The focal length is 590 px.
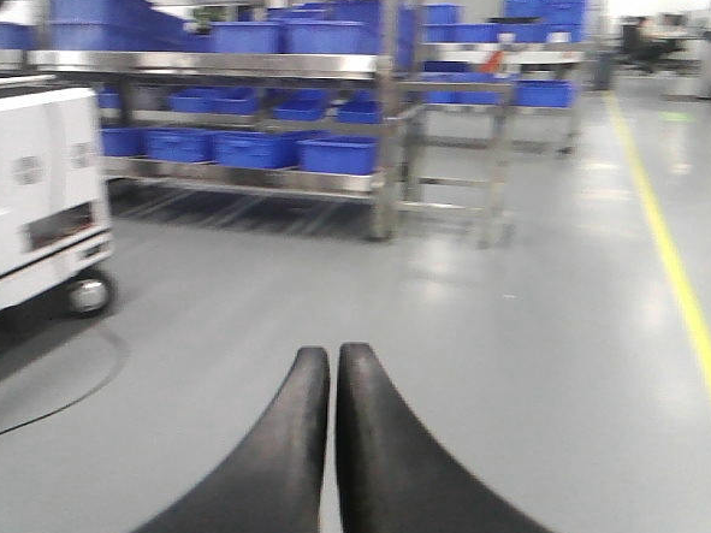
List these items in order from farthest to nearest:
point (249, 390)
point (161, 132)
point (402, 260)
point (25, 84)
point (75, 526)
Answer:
point (161, 132) > point (402, 260) > point (25, 84) > point (249, 390) > point (75, 526)

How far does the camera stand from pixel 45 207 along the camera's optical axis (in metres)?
1.91

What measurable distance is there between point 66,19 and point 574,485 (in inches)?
121.76

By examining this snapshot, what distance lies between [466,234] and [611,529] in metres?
1.90

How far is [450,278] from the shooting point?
2.54 metres

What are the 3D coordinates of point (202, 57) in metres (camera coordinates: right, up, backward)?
(-0.738, 1.016, -2.837)

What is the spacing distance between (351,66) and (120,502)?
1950mm

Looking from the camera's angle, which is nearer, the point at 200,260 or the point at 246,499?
the point at 246,499

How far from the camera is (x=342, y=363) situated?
0.352ft

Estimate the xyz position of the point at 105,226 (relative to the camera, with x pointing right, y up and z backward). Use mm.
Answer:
(-918, 146, -2172)

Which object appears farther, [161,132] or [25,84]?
[161,132]

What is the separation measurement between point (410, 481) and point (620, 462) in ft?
5.37

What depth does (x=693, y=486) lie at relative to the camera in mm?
1437

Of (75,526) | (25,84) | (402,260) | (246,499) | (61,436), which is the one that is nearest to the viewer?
(246,499)

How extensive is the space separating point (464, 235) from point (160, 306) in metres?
1.54

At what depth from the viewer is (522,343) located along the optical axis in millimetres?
2046

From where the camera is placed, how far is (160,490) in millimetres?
1416

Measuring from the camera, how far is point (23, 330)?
2.11 m

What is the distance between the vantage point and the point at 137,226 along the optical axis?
3.22 meters

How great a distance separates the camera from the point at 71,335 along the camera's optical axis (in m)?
2.11

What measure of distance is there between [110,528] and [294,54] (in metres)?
2.06

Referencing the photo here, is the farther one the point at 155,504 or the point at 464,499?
the point at 155,504

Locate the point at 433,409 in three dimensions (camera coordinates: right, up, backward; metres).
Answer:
(0.219, -0.399, -1.700)
